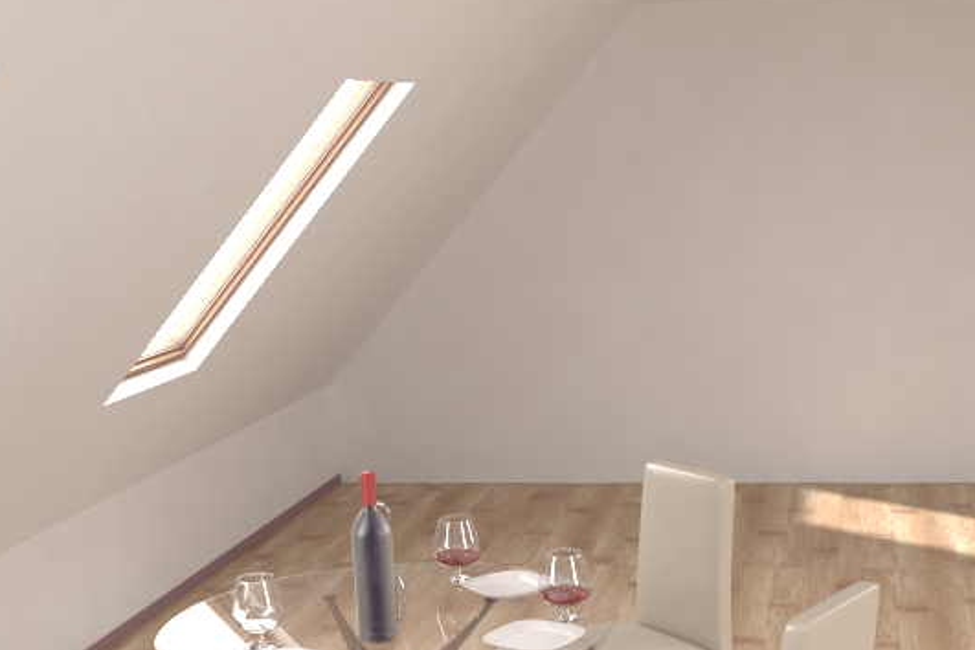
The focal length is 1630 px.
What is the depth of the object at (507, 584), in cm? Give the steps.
Endpoints: (463, 585), (540, 576)
True size ≈ 21.6 cm
Apparent size = sqrt((540 - 463)^2 + (585 - 576)^2) = 78 px
Distance from the camera = focal length * true size / apparent size = 1630 * 21.6 / 78 = 451.4 cm
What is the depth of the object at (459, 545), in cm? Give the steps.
Endpoints: (457, 514), (457, 584)
True size ≈ 19.8 cm
Apparent size = 584 - 514 = 70 px
Distance from the camera = focal length * true size / apparent size = 1630 * 19.8 / 70 = 461.1 cm
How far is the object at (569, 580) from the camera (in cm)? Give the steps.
Endpoints: (564, 547), (569, 622)
True size ≈ 19.5 cm
Apparent size = sqrt((569 - 564)^2 + (622 - 547)^2) = 75 px
Distance from the camera = focal length * true size / apparent size = 1630 * 19.5 / 75 = 423.8 cm
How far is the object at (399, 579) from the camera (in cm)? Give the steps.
Endpoints: (380, 501), (403, 617)
True size ≈ 31.0 cm
Apparent size = sqrt((403 - 380)^2 + (617 - 501)^2) = 118 px
Distance from the camera = focal length * true size / apparent size = 1630 * 31.0 / 118 = 428.2 cm
